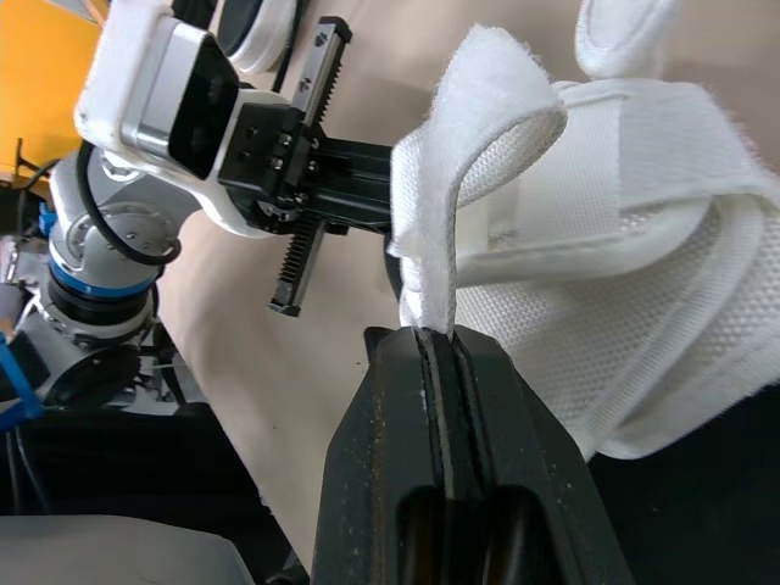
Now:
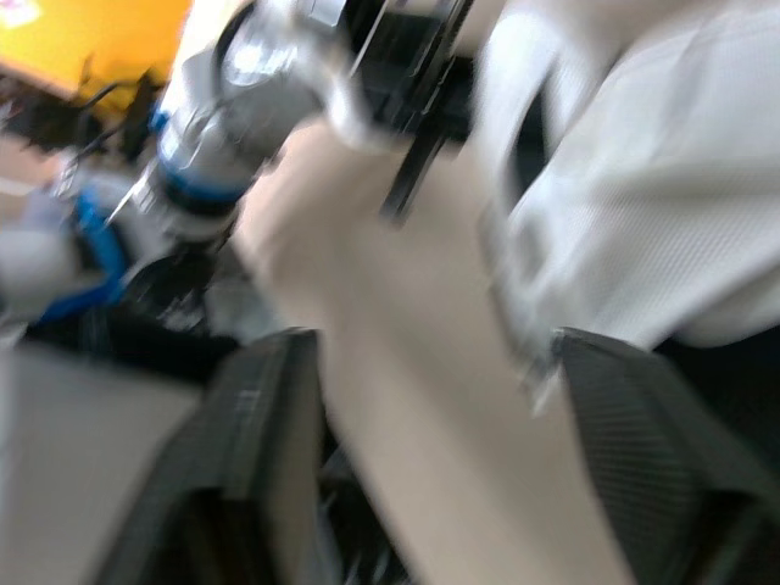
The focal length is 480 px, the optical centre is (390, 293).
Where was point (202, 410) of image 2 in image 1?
on the gripper
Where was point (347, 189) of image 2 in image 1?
[261, 267]
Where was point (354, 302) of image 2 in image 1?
[278, 386]
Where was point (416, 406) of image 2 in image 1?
hidden
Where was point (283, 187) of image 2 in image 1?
[203, 268]
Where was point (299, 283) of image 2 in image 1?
[227, 367]
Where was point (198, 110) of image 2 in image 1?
[77, 221]
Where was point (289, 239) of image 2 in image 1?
[214, 321]
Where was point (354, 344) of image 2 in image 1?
[283, 430]
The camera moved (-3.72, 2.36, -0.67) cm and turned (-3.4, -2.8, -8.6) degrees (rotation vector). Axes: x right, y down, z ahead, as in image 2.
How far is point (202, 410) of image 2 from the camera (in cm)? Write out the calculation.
Match in image 1: it moves with the camera, so can't triangulate
Depth ≈ 6.7 cm
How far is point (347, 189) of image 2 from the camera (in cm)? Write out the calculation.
Match in image 1: (261, 267)
Lens distortion: small
With the camera's turn undone = (261, 267) rotated by (3.4, 2.8, 8.6) degrees = (292, 222)
Disparity in x = 292 - 347 = -55 px
Pixels from centre = 292 - 390 = -98 px
Depth = (focal length · move right - pixels from centre · move ahead) / disparity = (480 · (-3.72) - (-98) · (-0.67)) / (-55) = (-1785.6 - 65.66) / (-55) = -1851.26 / (-55) = 33.7 cm
